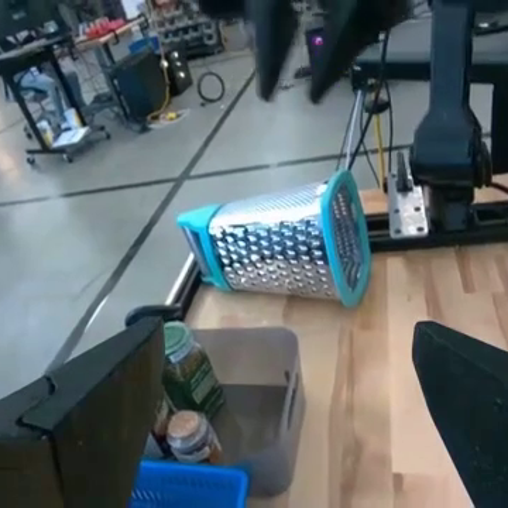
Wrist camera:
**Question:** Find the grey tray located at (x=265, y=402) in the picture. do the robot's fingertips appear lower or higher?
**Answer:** higher

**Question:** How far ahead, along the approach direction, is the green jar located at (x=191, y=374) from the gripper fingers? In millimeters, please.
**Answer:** approximately 284 mm

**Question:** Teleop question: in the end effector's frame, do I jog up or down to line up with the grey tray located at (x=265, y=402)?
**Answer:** down

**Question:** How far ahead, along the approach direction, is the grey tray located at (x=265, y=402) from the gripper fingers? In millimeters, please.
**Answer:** approximately 309 mm

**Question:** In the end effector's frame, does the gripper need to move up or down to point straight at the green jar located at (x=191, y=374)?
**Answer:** down

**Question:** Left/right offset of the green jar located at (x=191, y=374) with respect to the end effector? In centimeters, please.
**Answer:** left: 6.7 cm

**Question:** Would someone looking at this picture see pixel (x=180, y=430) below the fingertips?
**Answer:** yes

